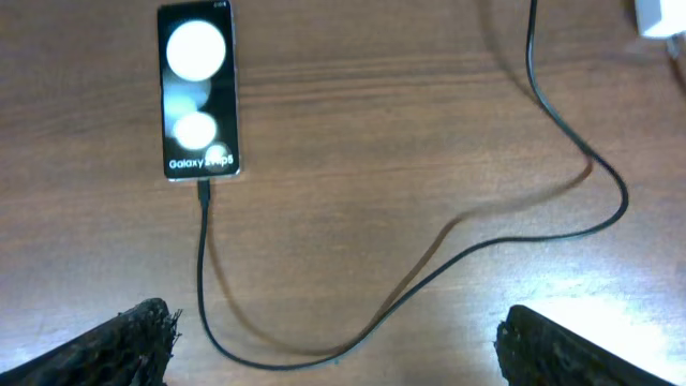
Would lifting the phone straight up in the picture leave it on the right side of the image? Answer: no
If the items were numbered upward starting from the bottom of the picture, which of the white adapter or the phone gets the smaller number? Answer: the phone
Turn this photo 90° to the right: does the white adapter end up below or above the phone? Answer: below
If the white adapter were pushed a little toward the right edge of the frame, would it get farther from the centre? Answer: yes
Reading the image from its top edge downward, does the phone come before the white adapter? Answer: no
